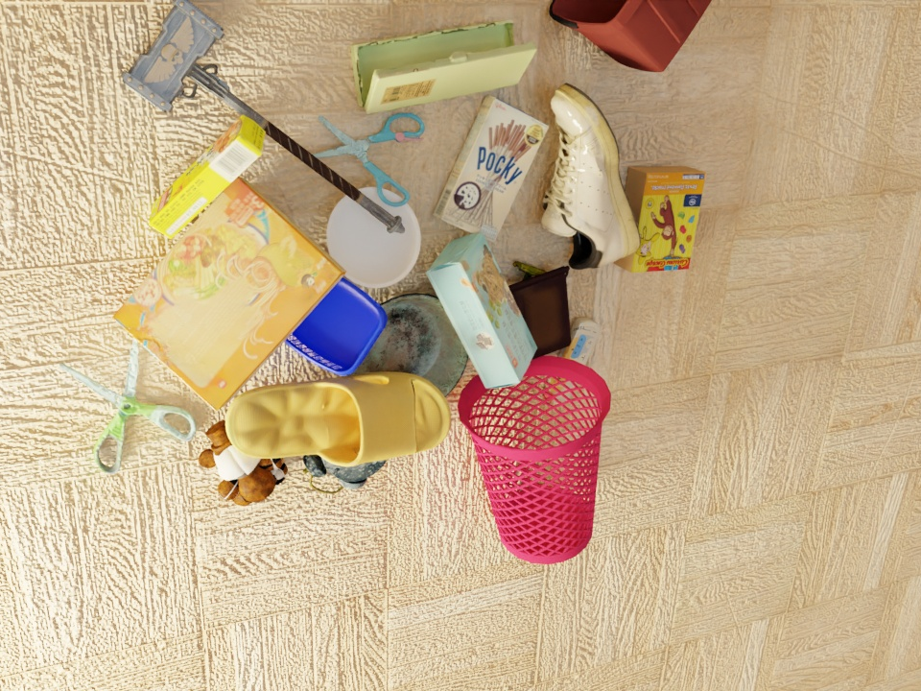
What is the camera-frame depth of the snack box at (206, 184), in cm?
87.0
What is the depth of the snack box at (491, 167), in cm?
102.0
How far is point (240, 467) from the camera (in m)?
0.995
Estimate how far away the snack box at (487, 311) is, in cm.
104.1
